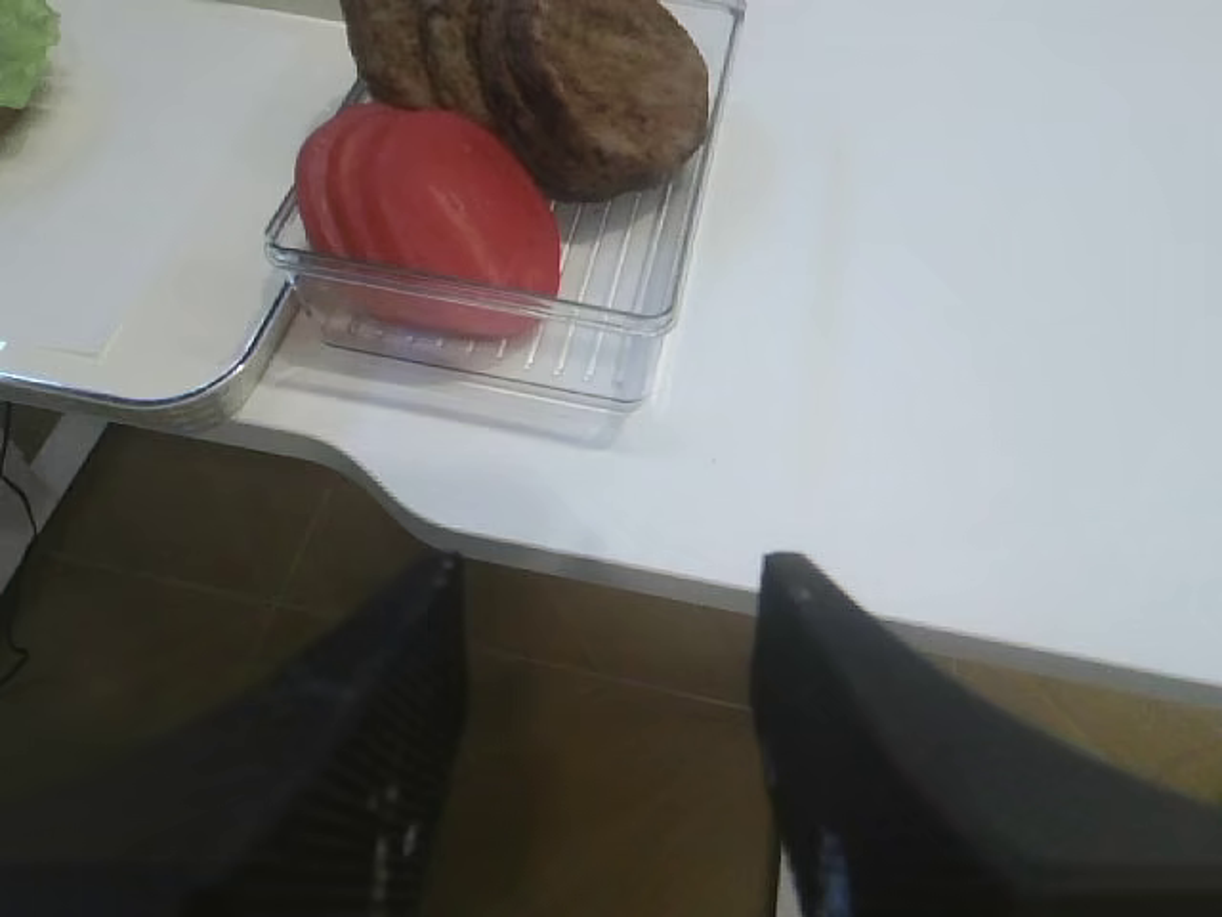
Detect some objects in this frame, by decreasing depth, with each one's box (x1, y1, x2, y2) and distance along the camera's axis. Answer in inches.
metal-rimmed white tray: [0, 0, 353, 428], 15.4 in
green lettuce leaf: [0, 0, 59, 109], 15.2 in
brown bread slice: [498, 0, 708, 201], 14.2 in
brown bread slice: [420, 0, 493, 126], 13.7 in
brown bread slice: [477, 0, 563, 197], 13.7 in
clear plastic tray: [267, 0, 743, 411], 13.6 in
brown bread slice: [340, 0, 435, 109], 13.3 in
red tomato slice: [298, 103, 559, 338], 12.0 in

